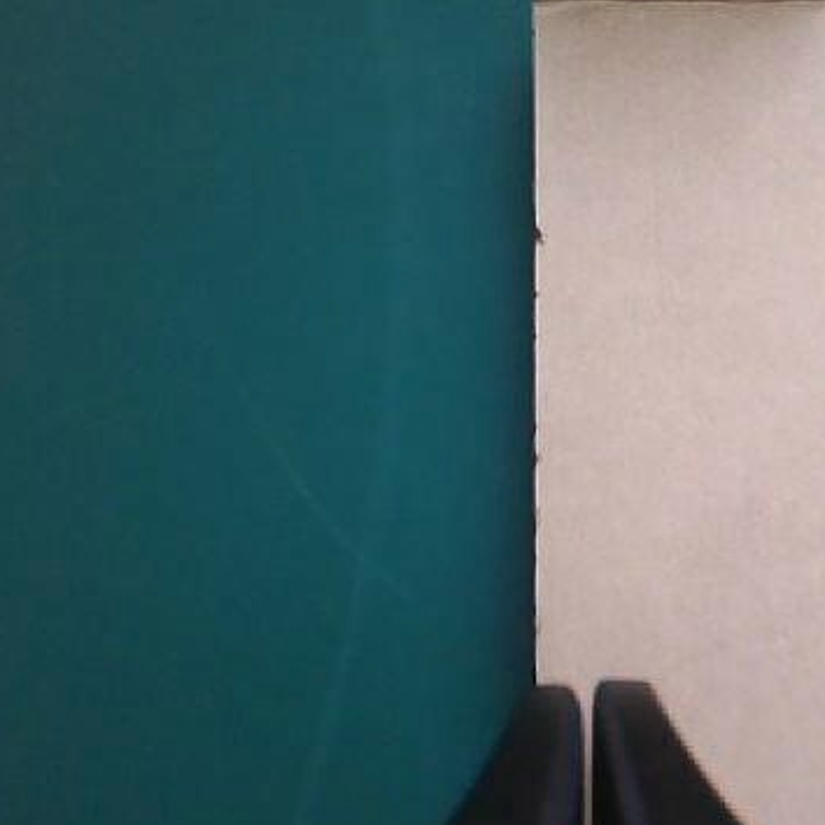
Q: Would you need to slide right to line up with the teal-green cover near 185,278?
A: No.
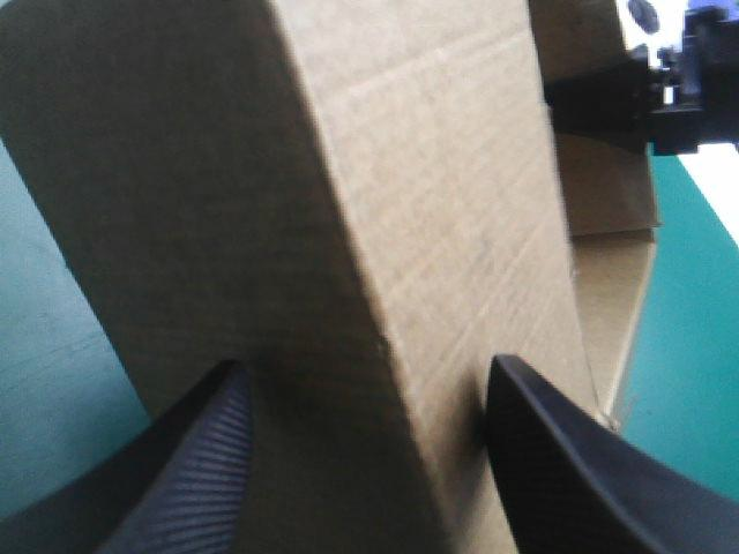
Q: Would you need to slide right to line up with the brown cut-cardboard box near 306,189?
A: No.
